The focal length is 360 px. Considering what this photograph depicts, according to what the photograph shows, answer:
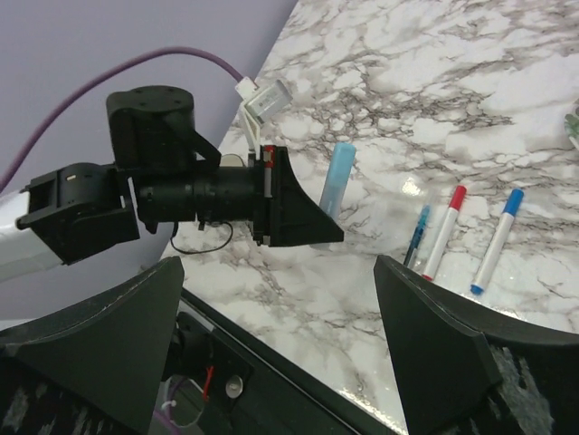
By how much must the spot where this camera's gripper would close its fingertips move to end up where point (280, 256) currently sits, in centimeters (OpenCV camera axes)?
(-1.1, 3.8, 39.9)

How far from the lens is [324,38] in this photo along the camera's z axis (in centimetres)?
71.9

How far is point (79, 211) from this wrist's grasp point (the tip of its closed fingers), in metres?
0.216

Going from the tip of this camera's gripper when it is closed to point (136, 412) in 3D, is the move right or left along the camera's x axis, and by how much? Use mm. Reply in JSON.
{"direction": "left", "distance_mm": 40}

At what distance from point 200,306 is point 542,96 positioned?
22.55 inches

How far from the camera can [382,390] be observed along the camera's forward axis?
38.7 cm

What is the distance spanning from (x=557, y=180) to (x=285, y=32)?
664mm

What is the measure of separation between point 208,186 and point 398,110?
0.342 metres

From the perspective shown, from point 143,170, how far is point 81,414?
0.827ft

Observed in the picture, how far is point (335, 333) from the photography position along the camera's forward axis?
44.5 centimetres

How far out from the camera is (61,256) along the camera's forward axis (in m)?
0.301

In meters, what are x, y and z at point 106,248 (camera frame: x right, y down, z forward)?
(-0.164, 0.026, 0.313)

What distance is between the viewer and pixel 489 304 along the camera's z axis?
0.360 meters

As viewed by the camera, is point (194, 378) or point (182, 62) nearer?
point (194, 378)

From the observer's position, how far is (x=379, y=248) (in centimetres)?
45.8

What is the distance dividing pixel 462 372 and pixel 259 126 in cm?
28.7

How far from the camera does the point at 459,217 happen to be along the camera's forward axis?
1.361 feet

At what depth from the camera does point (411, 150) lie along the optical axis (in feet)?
1.609

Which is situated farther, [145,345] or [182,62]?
[182,62]

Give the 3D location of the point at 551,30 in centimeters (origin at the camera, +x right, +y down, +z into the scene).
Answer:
(32.8, -23.8, 44.4)

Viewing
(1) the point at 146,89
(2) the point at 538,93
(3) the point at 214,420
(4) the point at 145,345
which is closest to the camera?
(4) the point at 145,345

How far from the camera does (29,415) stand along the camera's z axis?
6.5 centimetres

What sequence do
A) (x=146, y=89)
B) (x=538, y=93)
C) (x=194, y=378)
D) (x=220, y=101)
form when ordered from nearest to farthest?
(x=146, y=89)
(x=538, y=93)
(x=194, y=378)
(x=220, y=101)

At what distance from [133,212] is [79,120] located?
415mm

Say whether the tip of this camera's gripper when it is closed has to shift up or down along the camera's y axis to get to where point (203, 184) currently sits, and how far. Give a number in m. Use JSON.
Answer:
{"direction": "up", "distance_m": 0.051}

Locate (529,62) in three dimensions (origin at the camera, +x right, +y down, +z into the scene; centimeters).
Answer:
(30.0, -19.7, 44.2)

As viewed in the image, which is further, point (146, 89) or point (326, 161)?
point (326, 161)
